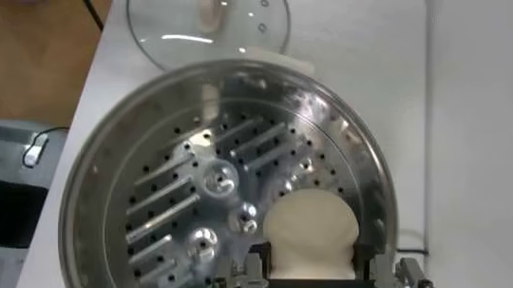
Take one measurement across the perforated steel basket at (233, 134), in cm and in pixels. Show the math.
Actual size: about 29.3 cm
Edge pixels: (63, 267), (361, 122)
Apparent size = sqrt((361 - 63)^2 + (267 - 122)^2) = 331 px
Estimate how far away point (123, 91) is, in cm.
50.4
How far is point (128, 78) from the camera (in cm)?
51.0
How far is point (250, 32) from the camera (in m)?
0.56
